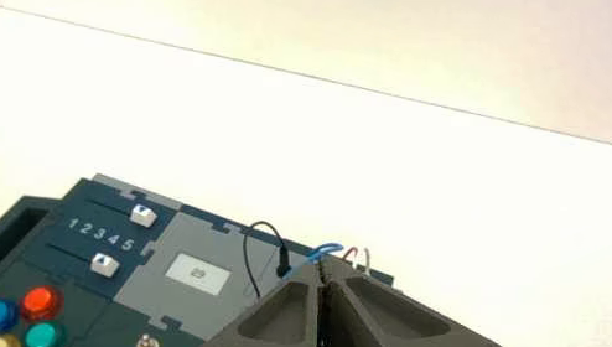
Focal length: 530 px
- Could you estimate how far the surface at (579, 330) is from the camera? Tell me briefly.
- About 19.2 in from the camera.
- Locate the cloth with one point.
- I can't see the cloth here.
- What depth does the camera see the surface at (45, 8) at? Tell me briefly.
- About 33.8 in from the camera.
